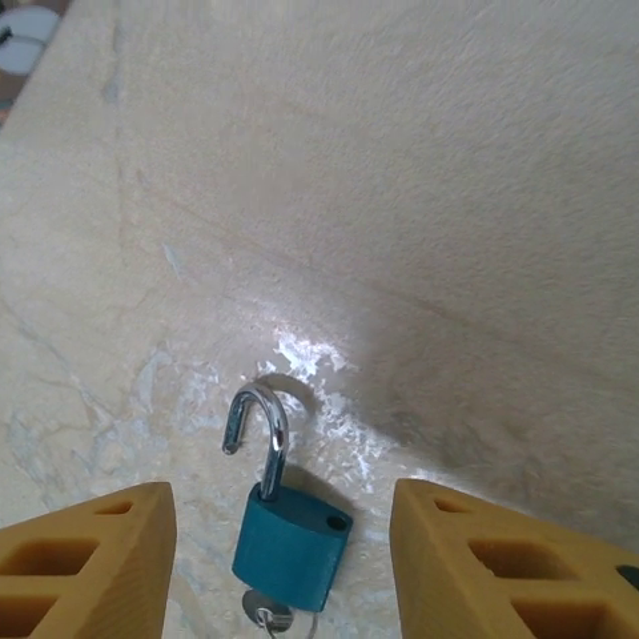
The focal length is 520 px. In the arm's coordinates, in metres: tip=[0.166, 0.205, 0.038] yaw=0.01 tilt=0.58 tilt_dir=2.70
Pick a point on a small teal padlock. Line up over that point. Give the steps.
Small teal padlock: at (293, 535)
Spot straight below the gripper: (353, 453)
Offset right in the picture ≈ -0.009 m
Offset up in the picture ≈ -0.018 m
Picture right, in the arm's axes = (cos(yaw), sin(yaw)) = (cos(0.01), sin(0.01)) = (1.000, 0.010)
Picture up, in the arm's axes = (-sin(yaw), cos(yaw)) = (-0.010, 1.000)
Move = offset right · picture right + offset up · picture up = -0.009 · (1.000, 0.010) + (-0.018) · (-0.010, 1.000) = (-0.009, -0.018) m
Target = tip + move = (0.166, 0.205) + (-0.009, -0.018) = (0.157, 0.187) m
Length of the move = √((-0.009)² + (-0.018)²) = 0.02012 m
Already lined up (within 0.02 m)? 0.02012 ≥ 0.02, so no
